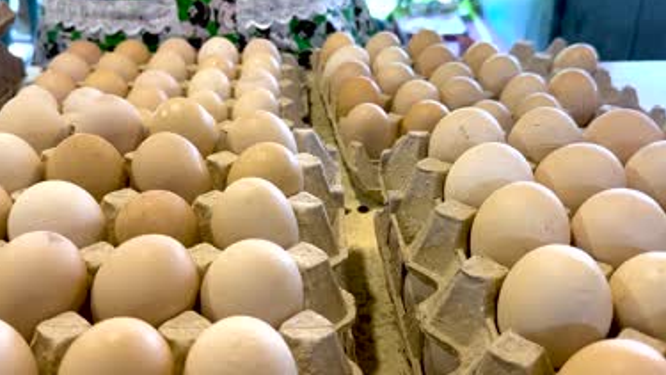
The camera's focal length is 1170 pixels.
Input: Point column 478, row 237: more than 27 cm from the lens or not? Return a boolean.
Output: true
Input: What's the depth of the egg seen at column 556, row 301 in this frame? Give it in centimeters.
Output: 44.8 cm
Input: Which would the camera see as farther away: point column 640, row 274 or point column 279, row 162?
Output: point column 279, row 162
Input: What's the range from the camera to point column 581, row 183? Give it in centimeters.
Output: 53.6 cm
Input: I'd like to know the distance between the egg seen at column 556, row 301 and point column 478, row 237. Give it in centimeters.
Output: 6.6 cm
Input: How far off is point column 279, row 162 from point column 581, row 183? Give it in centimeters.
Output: 14.2 cm
